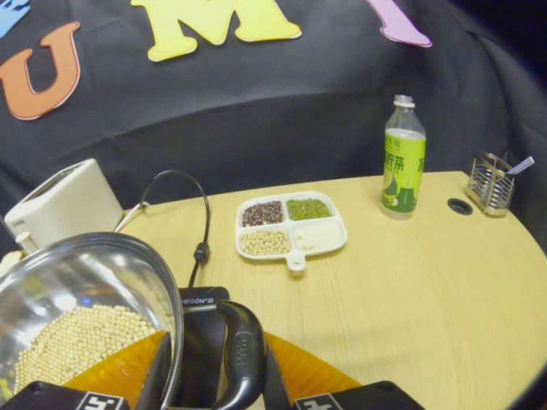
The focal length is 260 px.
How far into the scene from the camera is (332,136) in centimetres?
60.3

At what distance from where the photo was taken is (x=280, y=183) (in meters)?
0.65

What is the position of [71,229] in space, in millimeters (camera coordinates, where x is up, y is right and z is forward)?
(-34, -305, 295)

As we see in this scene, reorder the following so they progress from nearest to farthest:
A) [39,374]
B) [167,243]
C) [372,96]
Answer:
[39,374]
[167,243]
[372,96]

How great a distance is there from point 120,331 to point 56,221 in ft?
0.76

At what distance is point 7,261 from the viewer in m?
0.26

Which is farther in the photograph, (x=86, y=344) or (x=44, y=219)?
(x=44, y=219)

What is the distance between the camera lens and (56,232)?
0.874 ft

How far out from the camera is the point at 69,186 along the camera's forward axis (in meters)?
0.31

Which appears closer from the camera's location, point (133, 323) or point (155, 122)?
point (133, 323)

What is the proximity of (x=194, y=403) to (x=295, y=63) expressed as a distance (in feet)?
2.18

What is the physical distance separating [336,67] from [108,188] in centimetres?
60.8

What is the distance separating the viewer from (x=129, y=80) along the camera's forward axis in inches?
17.85

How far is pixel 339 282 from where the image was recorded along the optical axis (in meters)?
0.29

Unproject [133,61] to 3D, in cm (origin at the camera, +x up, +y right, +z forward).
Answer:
(39.8, -28.5, 43.5)

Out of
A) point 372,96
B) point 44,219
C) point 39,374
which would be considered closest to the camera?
point 39,374

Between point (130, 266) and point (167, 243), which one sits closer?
point (130, 266)

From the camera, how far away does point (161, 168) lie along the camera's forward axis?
1.896 ft

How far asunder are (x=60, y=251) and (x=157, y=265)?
13.7 cm

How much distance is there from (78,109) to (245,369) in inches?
26.47

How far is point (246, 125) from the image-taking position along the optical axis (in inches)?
22.24

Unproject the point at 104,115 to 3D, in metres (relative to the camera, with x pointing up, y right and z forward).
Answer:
(0.262, -0.378, 0.472)

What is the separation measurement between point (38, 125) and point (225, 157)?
20.19 inches
